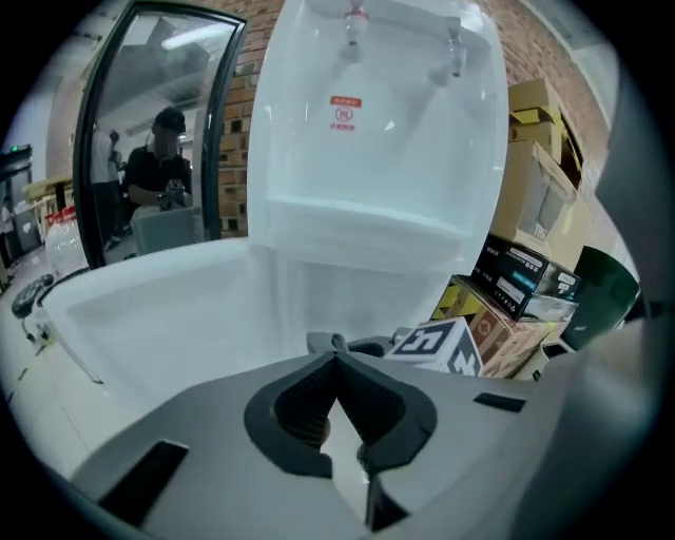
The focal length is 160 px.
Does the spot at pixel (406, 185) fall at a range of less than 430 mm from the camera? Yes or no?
Yes
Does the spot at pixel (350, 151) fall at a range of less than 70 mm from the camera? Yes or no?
No
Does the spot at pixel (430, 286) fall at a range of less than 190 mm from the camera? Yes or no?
No
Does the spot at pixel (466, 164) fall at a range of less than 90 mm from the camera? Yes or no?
No
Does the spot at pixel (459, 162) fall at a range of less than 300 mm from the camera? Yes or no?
Yes
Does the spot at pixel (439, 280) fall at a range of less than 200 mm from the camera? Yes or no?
No
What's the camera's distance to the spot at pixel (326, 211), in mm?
I'd estimate 150 mm.
